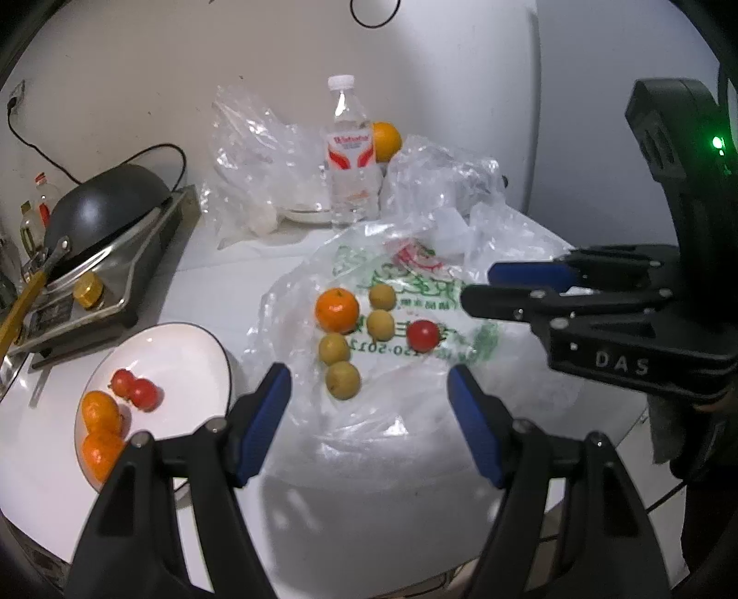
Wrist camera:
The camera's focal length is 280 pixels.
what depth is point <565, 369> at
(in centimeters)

8.1

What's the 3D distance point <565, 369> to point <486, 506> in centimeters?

11.4

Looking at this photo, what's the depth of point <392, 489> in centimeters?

14.5

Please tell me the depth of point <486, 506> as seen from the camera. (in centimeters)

12.8

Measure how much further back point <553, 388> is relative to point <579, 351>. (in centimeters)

10.2

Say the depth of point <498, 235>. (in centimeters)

30.1

